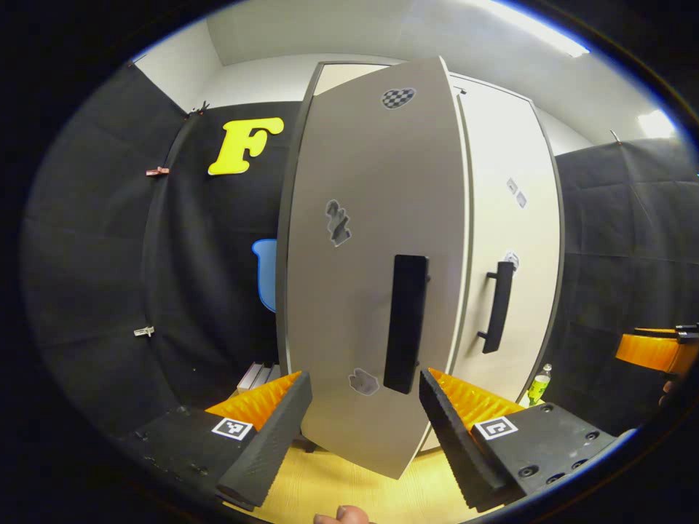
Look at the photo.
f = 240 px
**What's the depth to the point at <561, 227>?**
Roughly 29.5 centimetres

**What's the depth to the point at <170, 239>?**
Roughly 74.0 centimetres

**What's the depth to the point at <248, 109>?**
Roughly 79.0 centimetres

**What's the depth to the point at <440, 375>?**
Roughly 12.3 centimetres

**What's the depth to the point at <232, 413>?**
Roughly 7.7 centimetres

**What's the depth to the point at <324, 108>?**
Roughly 33.0 centimetres

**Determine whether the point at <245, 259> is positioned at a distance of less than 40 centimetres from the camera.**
Nope

